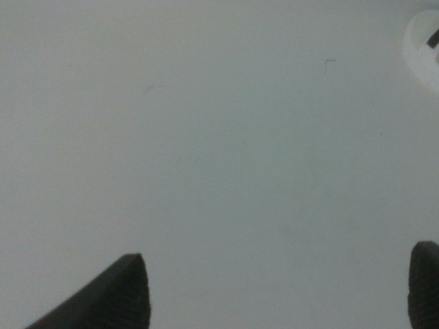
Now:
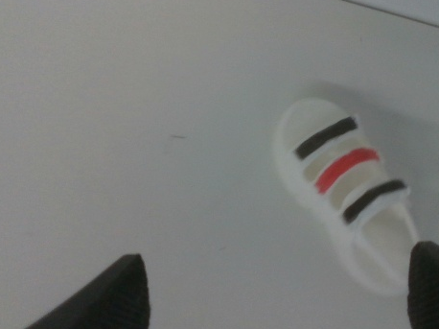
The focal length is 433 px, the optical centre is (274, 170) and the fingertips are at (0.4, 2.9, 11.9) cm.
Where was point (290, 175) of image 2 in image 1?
[423, 66]
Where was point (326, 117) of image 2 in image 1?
out of view
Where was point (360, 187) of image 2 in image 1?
out of view
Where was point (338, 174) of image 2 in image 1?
out of view
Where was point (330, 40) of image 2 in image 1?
out of view
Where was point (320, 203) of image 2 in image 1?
out of view
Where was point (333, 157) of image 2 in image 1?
out of view
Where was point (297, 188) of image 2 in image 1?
[431, 75]
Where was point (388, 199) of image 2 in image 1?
out of view
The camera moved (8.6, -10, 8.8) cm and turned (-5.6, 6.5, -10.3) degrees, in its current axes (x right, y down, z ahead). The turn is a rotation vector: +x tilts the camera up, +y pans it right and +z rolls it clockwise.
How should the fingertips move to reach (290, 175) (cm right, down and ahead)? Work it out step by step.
In image 1: (423, 66)
Lens distortion: small
Corrected for the turn = (423, 66) rotated by (5.6, -6.5, 10.3) degrees = (393, 49)
Parallax in y = 49 - 175 = -126 px
Pixels from centre = 49 - 170 = -121 px
Depth = (focal length · move down - pixels from centre · move ahead) / parallax = (433 · (-10) - (-121) · 8.8) / (-126) = (-4330 - (-1064.8)) / (-126) = -3265.2 / (-126) = 25.9 cm
Right of the camera = (x - centre x) · depth / focal length = (290 - 274) · 25.9 / 433 = 1.0 cm
Down from the camera = (y - centre y) · depth / focal length = (175 - 170) · 25.9 / 433 = 0.3 cm
Offset = (right, down, depth) - fingertips = (1.0, 0.3, 25.9) - (0.4, 2.9, 11.9) = (0.6, -2.6, 14.0) cm
Would closing now pinch that exact spot? no
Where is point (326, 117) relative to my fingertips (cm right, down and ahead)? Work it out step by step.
In image 1: out of view, so can't triangulate
Estimated depth ≈ 26.0 cm
Right of the camera = (x - centre x) · depth / focal length = (326 - 274) · 26.0 / 433 = 3.1 cm
Down from the camera = (y - centre y) · depth / focal length = (117 - 170) · 26.0 / 433 = -3.2 cm
Offset = (right, down, depth) - fingertips = (3.1, -3.2, 26.0) - (0.4, 2.9, 11.9) = (2.7, -6.1, 14.1) cm
Would closing now pinch that exact spot? no
